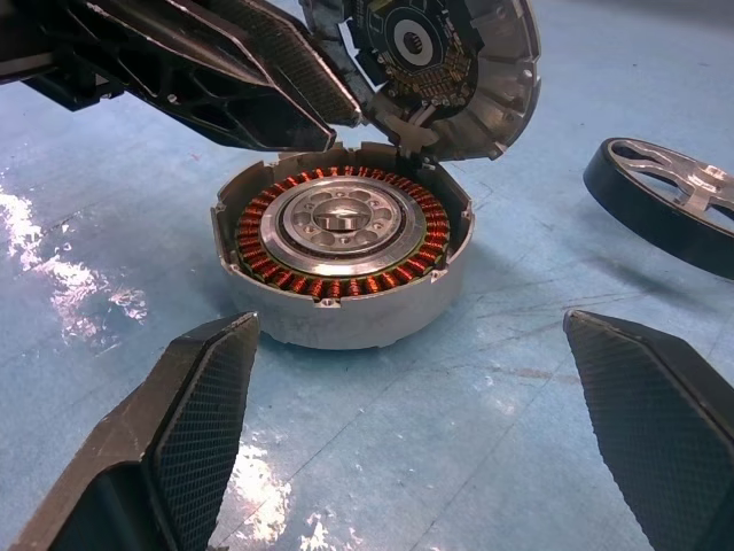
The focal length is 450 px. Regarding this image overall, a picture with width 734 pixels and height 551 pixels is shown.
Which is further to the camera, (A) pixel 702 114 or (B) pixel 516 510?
(A) pixel 702 114

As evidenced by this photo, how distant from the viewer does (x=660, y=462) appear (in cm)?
7.1

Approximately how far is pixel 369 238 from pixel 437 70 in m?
0.061

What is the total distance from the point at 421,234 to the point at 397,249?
0.040 feet

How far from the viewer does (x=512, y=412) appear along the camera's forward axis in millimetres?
147

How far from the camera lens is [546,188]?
231 millimetres

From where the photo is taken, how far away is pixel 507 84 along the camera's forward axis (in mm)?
136

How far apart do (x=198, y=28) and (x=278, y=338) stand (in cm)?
9.4

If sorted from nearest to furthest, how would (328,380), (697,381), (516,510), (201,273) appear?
1. (697,381)
2. (516,510)
3. (328,380)
4. (201,273)

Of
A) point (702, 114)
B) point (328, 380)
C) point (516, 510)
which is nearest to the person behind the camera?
point (516, 510)

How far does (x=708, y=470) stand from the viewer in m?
0.061

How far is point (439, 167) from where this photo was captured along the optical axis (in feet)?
0.604

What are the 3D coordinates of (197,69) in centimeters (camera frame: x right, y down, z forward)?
(-3.9, -4.9, 10.6)

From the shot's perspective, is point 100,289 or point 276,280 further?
point 100,289

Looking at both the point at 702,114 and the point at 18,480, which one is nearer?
the point at 18,480

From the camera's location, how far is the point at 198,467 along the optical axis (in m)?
0.070

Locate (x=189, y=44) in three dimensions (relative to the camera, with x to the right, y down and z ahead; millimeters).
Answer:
(-41, -55, 106)

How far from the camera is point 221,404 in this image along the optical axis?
79mm

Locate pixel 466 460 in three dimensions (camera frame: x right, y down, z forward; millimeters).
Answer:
(31, 56, 136)

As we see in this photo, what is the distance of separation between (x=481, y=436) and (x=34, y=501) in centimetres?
13.3

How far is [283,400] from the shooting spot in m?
0.151

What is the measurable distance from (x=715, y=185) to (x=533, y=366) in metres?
0.109

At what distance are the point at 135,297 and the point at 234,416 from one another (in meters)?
0.118
